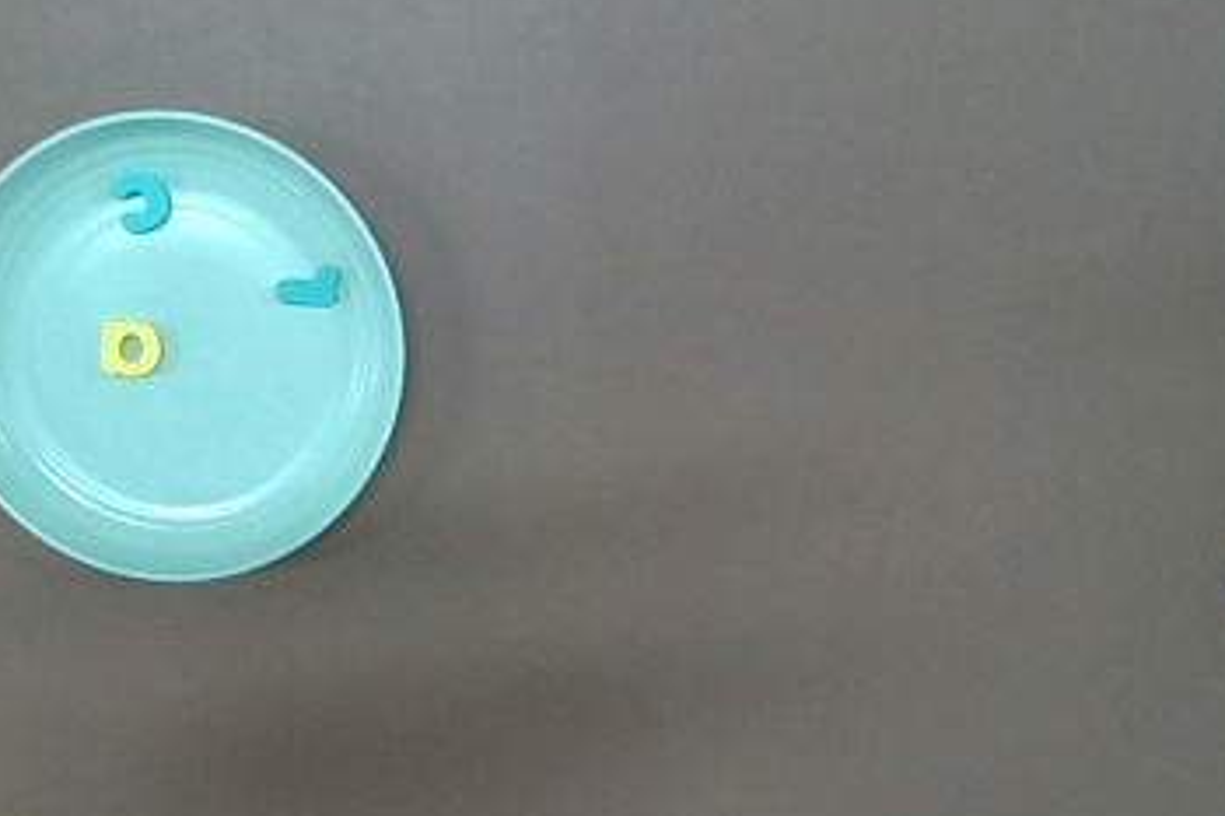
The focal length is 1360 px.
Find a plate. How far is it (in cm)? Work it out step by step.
Location: (166, 320)
Edge pixels: (168, 113), (168, 579)
Apparent size = 579 - 113 = 466 px
Physical size ≈ 19.6 cm
Depth = focal length · physical size / apparent size = 1360 · 19.6 / 466 = 57.2 cm
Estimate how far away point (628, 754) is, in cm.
65.1
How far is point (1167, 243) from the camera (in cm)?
60.7
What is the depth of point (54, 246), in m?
0.576
